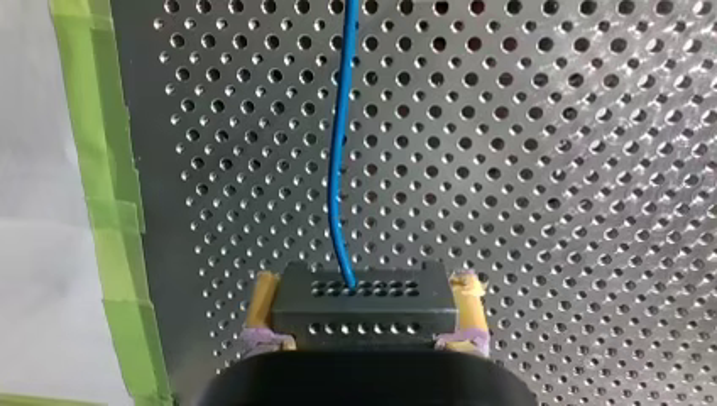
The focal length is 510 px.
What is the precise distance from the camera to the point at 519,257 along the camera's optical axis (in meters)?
0.354

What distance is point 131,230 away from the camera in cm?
38.1

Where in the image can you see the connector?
(364, 312)

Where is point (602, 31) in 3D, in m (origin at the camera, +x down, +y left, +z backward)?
(-0.103, -0.135, -0.284)

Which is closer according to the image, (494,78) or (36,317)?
(494,78)

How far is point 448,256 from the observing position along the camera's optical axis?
361 mm

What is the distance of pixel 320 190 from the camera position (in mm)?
347

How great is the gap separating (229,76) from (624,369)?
355mm

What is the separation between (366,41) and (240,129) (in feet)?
0.326

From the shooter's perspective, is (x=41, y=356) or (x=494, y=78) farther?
(x=41, y=356)

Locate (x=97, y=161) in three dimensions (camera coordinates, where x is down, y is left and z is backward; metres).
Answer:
(-0.039, 0.185, -0.358)

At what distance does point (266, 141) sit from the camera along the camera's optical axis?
33.6 centimetres

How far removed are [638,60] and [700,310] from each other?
187mm

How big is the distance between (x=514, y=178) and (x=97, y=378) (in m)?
0.401

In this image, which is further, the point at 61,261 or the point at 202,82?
the point at 61,261

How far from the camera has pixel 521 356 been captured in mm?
393

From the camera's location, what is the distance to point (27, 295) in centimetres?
42.7

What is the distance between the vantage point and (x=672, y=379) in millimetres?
387

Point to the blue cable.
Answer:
[339,170]
